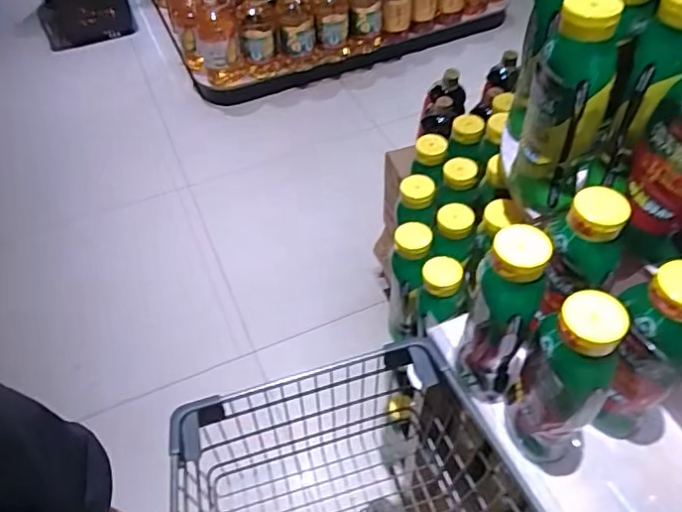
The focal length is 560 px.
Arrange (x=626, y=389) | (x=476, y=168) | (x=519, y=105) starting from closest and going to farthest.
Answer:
(x=626, y=389) < (x=519, y=105) < (x=476, y=168)

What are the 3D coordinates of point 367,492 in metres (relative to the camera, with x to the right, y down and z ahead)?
(0.043, 0.395, 0.942)

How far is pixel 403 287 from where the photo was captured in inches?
34.05

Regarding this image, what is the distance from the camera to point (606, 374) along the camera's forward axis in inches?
20.01

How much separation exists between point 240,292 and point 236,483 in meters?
1.45

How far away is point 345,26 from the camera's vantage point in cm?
265.6

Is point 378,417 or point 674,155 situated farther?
point 378,417

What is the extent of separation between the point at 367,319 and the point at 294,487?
2.878 feet

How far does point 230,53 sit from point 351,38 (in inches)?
22.86

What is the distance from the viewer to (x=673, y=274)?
519 mm

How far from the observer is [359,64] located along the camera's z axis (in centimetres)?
278.6

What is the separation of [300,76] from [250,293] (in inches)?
44.77

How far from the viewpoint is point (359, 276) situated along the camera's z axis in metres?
2.08

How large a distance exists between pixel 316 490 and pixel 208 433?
24.4cm

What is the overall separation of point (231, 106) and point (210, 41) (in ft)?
0.99

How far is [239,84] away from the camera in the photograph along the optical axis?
2.69m

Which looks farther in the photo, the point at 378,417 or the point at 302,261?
the point at 302,261

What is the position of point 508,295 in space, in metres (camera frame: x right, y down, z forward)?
(0.164, 0.038, 0.556)

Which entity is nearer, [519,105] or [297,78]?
[519,105]

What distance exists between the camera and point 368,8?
2.62m

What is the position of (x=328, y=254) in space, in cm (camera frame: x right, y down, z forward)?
(-5.0, -0.6, 221.7)

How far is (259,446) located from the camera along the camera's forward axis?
890 millimetres

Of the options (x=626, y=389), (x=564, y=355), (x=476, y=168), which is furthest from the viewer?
(x=476, y=168)
